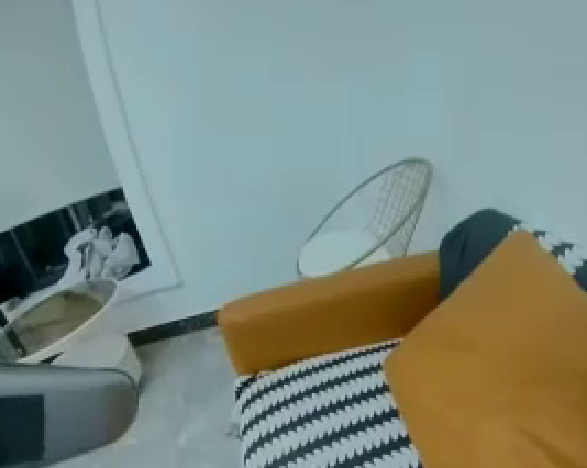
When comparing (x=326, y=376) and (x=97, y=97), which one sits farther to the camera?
(x=97, y=97)

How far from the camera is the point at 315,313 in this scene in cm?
71.8

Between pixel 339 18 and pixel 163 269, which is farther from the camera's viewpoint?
pixel 163 269

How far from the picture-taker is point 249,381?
0.726 meters

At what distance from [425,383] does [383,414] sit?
0.132m

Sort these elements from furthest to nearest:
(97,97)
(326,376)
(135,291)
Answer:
(135,291) > (97,97) > (326,376)

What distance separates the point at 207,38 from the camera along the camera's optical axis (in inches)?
49.19

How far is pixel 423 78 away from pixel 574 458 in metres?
0.936

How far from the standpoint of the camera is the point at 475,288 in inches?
19.79

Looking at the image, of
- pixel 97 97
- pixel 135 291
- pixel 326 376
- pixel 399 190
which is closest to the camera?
pixel 326 376

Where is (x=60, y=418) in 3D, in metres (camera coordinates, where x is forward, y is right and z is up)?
(0.085, -0.076, -0.054)

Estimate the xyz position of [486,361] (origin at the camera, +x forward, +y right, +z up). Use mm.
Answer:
(377, 261, -165)

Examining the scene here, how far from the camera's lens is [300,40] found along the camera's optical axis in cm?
125.4

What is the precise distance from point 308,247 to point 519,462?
0.970m

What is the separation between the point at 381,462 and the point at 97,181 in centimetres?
165.5

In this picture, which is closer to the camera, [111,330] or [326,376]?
[326,376]

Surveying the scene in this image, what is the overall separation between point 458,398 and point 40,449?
1.491 ft

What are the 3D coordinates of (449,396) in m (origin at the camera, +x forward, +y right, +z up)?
(0.392, 0.218, -0.222)

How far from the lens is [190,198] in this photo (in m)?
1.429

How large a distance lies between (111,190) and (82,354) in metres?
0.772

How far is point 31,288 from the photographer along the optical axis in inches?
67.50

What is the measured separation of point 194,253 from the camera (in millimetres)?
1501

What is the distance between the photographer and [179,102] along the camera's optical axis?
131.7cm
